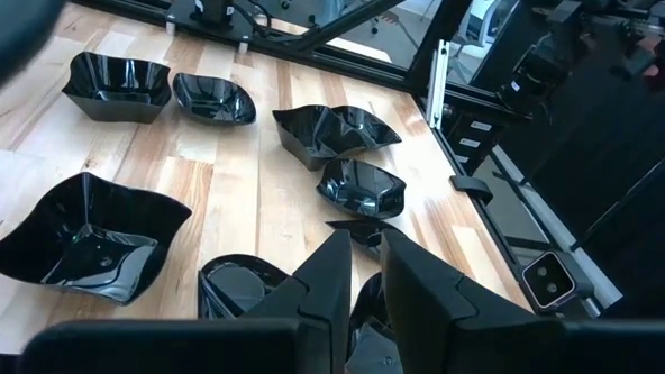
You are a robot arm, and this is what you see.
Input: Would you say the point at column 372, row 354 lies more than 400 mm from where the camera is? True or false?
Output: False.
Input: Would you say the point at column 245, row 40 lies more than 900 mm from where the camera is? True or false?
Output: False.
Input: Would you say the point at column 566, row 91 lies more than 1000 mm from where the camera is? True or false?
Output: True.
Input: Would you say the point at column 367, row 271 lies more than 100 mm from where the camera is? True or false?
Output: True.
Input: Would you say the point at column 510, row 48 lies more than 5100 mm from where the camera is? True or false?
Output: False.
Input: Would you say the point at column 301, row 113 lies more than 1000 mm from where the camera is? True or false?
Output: False.
